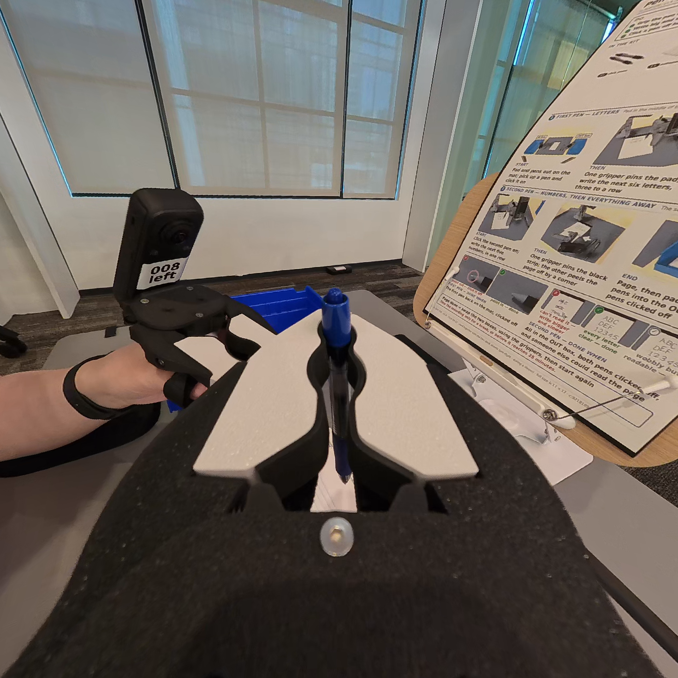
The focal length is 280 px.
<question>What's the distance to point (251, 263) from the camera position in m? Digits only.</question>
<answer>2.88</answer>
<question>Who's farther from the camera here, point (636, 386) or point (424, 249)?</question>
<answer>point (424, 249)</answer>
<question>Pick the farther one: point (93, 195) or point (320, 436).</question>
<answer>point (93, 195)</answer>
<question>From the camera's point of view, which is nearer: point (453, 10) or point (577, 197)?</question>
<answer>point (577, 197)</answer>
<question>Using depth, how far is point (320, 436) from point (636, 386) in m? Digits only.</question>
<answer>0.32</answer>
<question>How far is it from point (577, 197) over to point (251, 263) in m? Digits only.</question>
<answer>2.88</answer>
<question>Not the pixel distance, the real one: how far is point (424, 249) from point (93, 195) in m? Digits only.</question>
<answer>3.12</answer>
